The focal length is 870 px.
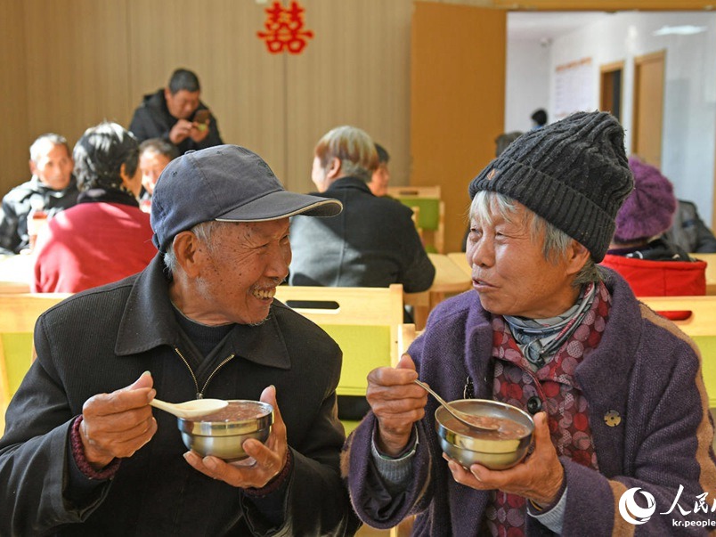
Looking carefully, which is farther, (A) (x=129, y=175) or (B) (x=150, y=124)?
(B) (x=150, y=124)

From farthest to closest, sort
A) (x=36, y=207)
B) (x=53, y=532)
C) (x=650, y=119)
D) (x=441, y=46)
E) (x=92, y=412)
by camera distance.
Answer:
(x=650, y=119), (x=441, y=46), (x=36, y=207), (x=53, y=532), (x=92, y=412)

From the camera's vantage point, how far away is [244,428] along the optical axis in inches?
45.0

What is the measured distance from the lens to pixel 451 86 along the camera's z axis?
7.03 metres

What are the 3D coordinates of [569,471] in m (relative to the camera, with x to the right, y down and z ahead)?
(0.30, 0.29, 1.23)

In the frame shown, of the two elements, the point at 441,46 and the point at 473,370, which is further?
the point at 441,46

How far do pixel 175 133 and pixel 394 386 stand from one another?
464 cm

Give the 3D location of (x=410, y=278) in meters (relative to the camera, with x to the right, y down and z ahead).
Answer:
(0.19, 0.04, 3.20)

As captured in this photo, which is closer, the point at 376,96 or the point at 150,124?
the point at 150,124

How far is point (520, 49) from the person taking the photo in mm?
14045

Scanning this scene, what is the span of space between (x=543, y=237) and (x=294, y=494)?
22.1 inches

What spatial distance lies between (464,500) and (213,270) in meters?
0.55

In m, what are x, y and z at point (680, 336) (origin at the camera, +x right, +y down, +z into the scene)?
(0.51, 0.11, 1.38)

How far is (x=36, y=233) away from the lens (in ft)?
11.2

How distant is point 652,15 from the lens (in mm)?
9114

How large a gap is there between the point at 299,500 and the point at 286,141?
6291mm

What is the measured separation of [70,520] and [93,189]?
1.84 m

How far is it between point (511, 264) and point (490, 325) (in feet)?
0.35

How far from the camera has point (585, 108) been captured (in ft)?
38.2

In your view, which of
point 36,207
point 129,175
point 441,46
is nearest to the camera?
point 129,175

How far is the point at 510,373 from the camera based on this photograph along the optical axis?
1.42m

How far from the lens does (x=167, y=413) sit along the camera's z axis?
1.37m

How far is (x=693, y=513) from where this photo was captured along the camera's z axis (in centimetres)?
128
